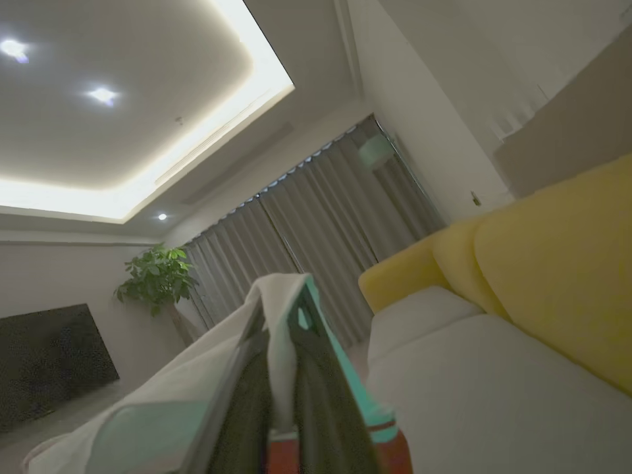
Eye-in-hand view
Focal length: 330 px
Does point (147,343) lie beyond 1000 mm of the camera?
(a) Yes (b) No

a

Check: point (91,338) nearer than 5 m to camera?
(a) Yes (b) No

a

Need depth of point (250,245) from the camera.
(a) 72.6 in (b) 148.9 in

b

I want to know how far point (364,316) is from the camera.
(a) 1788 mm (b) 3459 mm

b

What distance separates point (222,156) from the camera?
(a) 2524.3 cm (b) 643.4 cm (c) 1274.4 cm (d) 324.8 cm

d

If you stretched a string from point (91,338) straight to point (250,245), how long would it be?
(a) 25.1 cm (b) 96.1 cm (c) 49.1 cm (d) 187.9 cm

d

